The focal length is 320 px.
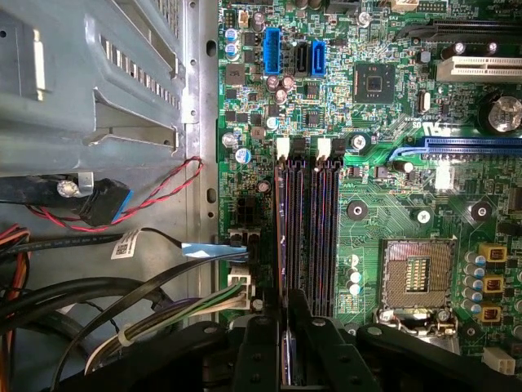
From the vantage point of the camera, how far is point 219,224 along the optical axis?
18.7 cm

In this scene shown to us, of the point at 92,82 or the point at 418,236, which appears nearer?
the point at 92,82

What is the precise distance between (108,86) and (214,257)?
0.334 ft

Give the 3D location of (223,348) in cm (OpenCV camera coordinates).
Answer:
(-1.3, 4.9, 10.5)

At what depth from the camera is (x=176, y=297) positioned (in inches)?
7.79

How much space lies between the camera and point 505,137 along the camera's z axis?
0.588ft

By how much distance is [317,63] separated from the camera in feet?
0.551

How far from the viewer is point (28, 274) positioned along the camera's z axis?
0.579ft

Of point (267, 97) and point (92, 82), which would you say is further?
point (267, 97)

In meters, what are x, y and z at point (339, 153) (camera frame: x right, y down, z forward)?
(0.039, -0.024, 0.165)

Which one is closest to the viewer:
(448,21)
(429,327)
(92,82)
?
(92,82)

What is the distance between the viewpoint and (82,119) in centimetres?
6.9

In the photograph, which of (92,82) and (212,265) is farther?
(212,265)

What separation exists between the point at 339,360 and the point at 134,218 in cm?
14.8

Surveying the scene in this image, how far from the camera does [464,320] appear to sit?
0.197 metres

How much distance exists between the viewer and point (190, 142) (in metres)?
0.190

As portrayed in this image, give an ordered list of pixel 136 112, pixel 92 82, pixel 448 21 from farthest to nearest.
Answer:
1. pixel 448 21
2. pixel 136 112
3. pixel 92 82

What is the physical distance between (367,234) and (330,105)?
0.253ft

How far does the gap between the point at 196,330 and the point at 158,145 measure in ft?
0.251

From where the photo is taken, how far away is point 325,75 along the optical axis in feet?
0.578

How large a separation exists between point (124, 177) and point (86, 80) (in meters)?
0.123

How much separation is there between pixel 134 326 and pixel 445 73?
0.197m

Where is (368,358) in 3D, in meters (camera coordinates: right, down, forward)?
(0.035, 0.052, 0.104)
